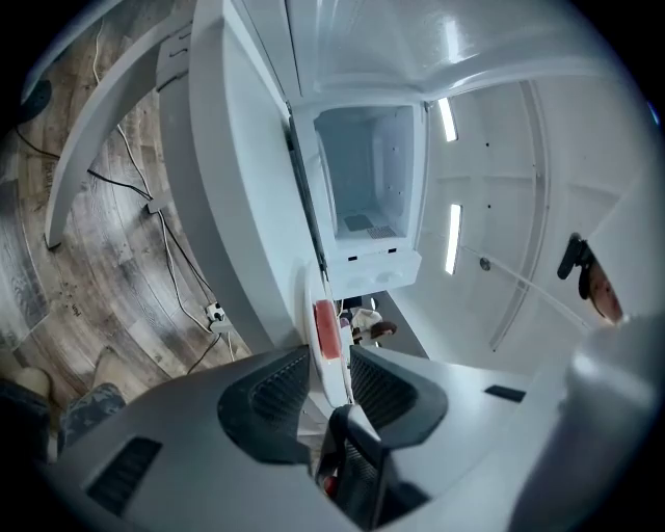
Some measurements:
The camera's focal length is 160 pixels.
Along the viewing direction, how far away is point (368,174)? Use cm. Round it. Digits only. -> 46
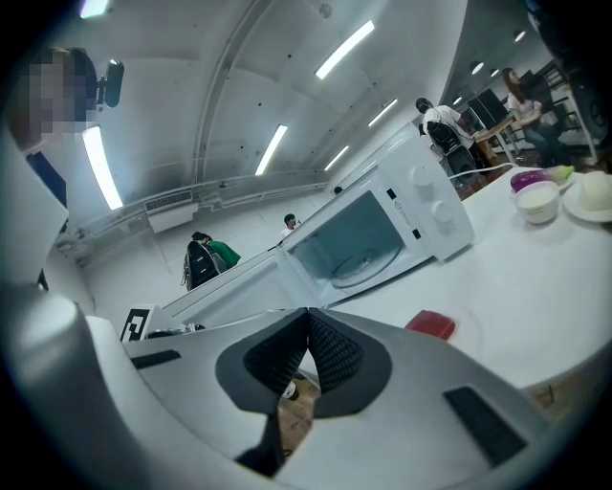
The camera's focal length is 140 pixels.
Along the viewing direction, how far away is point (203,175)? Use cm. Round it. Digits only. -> 249
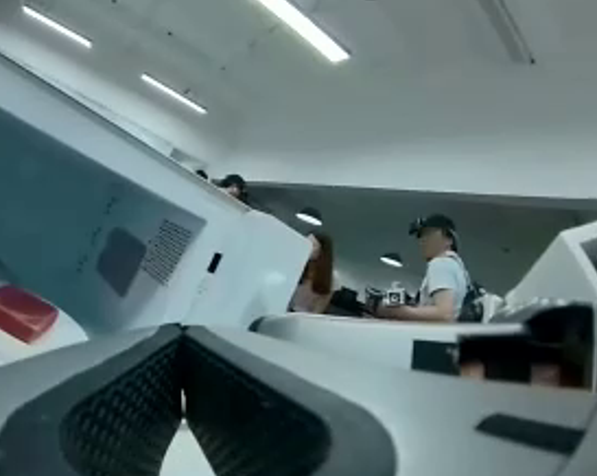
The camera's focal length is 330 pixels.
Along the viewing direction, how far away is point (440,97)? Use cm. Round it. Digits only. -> 312
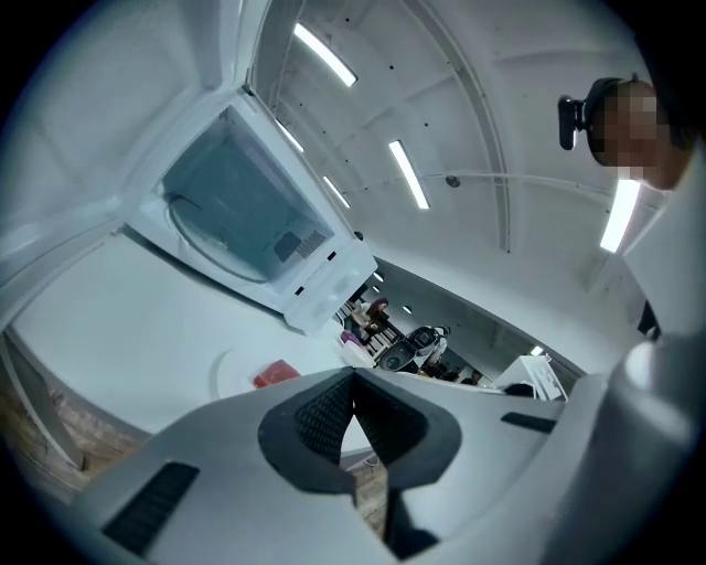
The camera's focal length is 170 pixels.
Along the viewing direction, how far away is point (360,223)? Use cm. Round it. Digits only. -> 555
